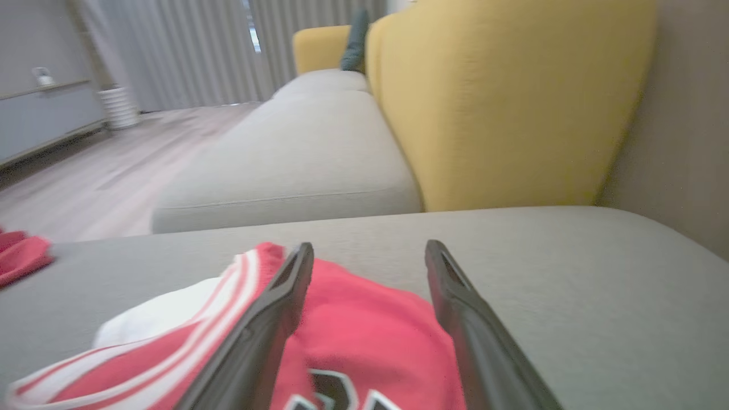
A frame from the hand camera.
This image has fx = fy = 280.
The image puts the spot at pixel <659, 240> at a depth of 0.32 m.
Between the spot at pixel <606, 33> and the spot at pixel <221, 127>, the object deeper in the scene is the spot at pixel <221, 127>.
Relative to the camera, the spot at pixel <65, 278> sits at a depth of 0.31 m.
